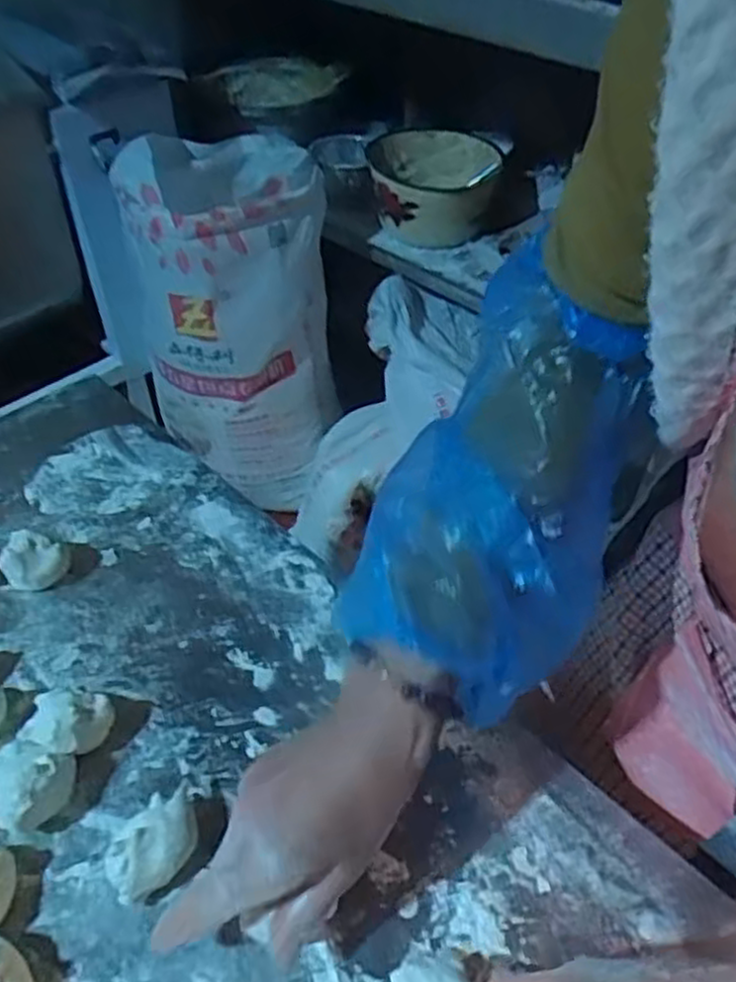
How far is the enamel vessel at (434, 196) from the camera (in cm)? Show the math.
Endpoints: (368, 168), (503, 168)
Real size ≈ 22.9 cm
Apparent size = 503 - 368 = 135 px
Focal length ≈ 750 px
Distance = focal length · real size / apparent size = 750 · 22.9 / 135 = 127.2 cm
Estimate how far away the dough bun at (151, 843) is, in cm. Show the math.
Endpoints: (192, 803), (113, 887)
Real size ≈ 6.6 cm
Apparent size = √((192 - 113)² + (887 - 803)²) = 115 px
Distance = focal length · real size / apparent size = 750 · 6.6 / 115 = 43.0 cm
